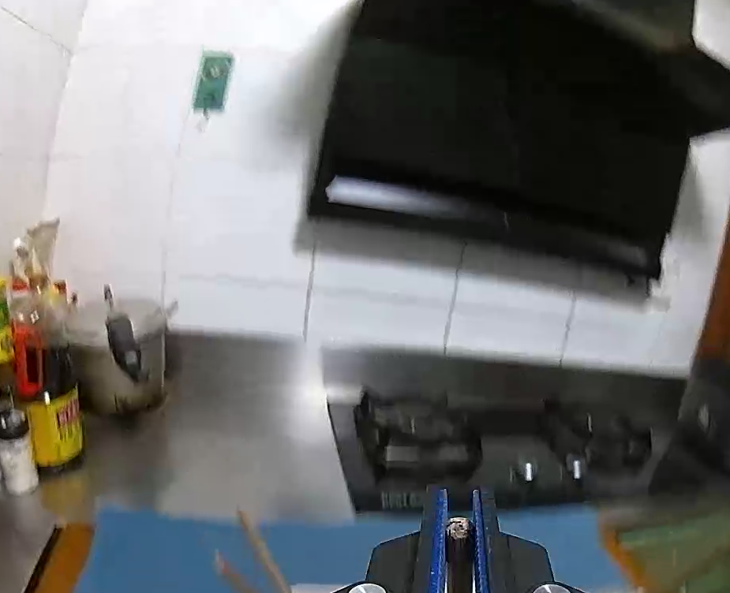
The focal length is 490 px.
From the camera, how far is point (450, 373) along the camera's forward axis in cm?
113.0

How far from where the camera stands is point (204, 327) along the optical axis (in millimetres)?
1043

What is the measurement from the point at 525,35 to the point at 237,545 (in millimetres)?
957

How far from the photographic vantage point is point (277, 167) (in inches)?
39.51

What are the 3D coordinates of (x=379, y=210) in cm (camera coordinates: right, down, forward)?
(2.7, -17.5, 98.9)

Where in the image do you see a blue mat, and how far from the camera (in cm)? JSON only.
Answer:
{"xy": [181, 562], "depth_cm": 46.6}

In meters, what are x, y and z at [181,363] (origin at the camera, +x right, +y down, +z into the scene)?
(-0.411, 0.133, 1.023)

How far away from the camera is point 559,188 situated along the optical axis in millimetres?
1031

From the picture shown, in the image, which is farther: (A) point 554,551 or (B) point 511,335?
(B) point 511,335

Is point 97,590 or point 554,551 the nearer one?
point 97,590

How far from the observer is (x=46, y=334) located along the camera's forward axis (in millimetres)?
623

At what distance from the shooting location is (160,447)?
75.9 cm

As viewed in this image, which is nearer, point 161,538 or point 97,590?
point 97,590

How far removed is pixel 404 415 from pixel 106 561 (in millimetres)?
605

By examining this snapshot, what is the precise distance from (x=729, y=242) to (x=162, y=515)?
1.578m

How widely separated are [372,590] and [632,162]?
1.211 m

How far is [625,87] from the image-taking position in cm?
90.1

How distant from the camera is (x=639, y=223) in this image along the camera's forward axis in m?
1.077
